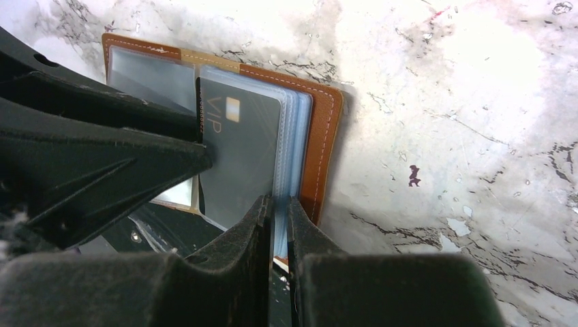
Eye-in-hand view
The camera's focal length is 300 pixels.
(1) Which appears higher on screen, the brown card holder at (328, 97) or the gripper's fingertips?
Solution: The brown card holder at (328, 97)
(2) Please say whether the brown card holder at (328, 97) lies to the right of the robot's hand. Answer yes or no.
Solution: Yes
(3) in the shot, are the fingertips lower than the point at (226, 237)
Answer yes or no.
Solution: No
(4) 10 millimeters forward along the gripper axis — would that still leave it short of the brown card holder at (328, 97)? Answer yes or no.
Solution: Yes
